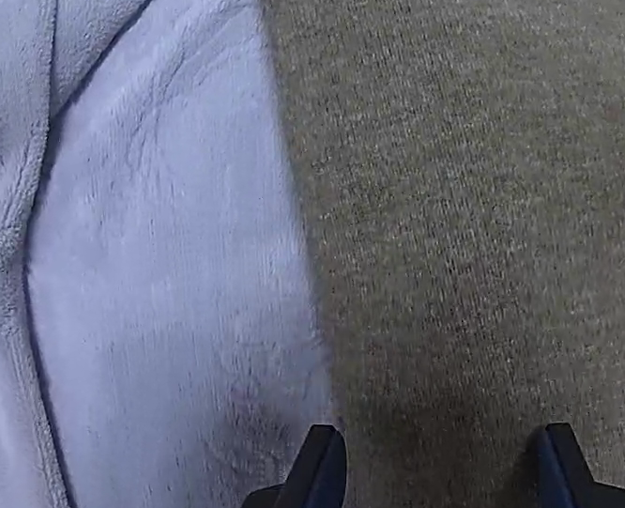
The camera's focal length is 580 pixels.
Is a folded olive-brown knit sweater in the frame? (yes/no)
yes

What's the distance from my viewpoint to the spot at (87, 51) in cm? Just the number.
17.3

